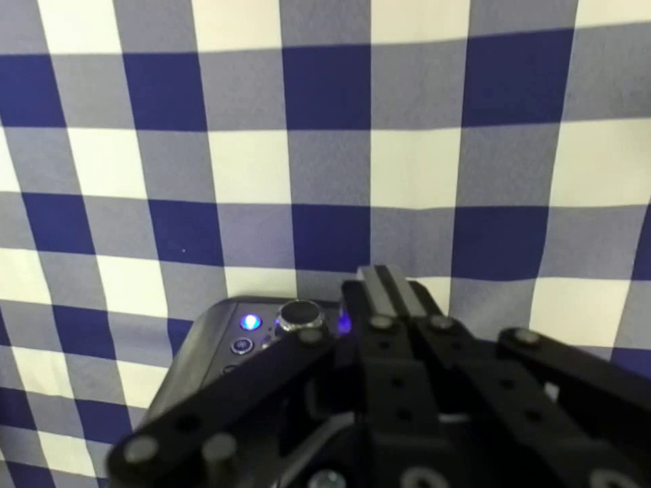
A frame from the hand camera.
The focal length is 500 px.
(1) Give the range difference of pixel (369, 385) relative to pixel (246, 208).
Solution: about -186 mm
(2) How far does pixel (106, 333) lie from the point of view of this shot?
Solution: about 338 mm
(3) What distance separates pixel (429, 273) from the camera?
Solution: about 284 mm
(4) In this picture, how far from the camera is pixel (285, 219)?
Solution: about 284 mm
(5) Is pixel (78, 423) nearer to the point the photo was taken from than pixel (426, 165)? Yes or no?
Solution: no
